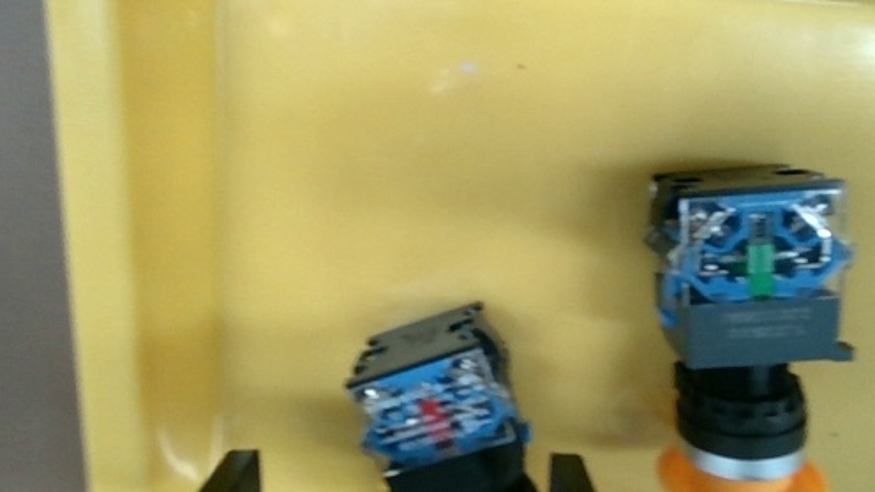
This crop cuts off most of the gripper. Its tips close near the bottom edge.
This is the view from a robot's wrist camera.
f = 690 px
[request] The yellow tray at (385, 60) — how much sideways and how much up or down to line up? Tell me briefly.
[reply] 0.5 centimetres left and 10.1 centimetres up should do it.
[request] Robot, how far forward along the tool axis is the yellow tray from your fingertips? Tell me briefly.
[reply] Estimated 1.0 centimetres.
